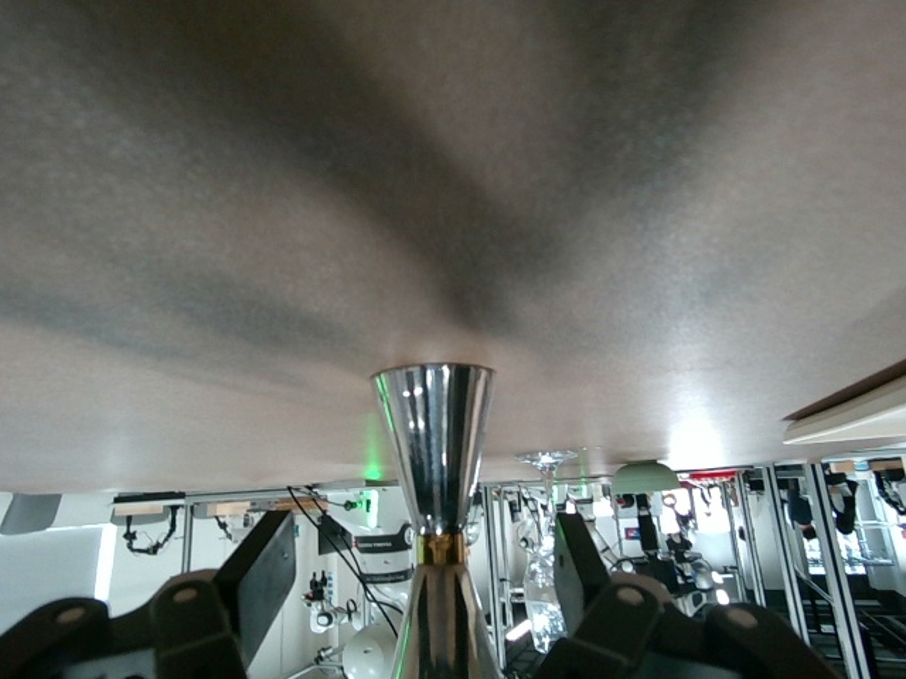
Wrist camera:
| side shift to align with the jigger @ column 433, row 425 | right by 0.004m |
| Own-frame vertical fingertip shift toward the jigger @ column 433, row 425 | up |
